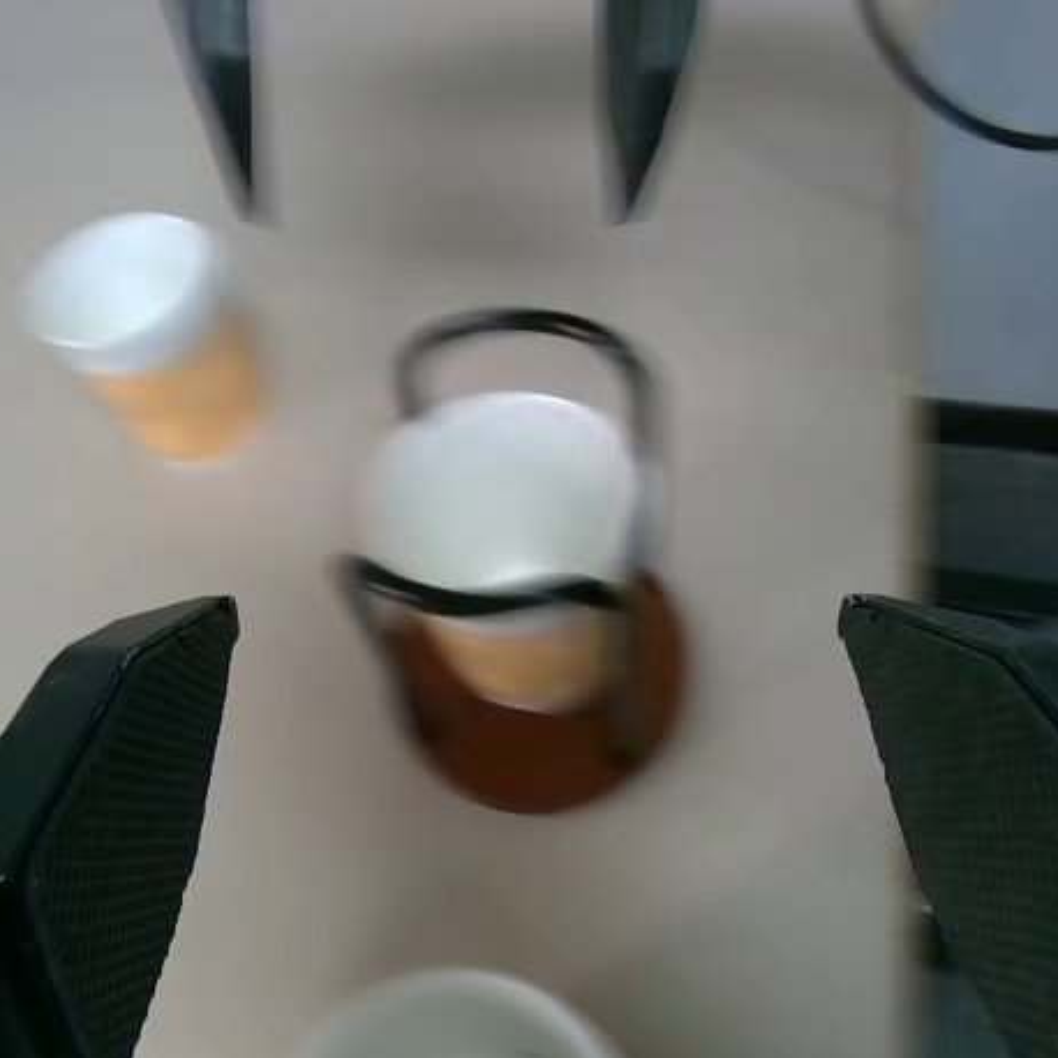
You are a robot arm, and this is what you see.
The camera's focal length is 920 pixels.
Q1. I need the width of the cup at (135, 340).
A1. 0.072 metres

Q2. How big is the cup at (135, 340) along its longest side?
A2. 0.104 metres

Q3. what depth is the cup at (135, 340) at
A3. 0.330 metres

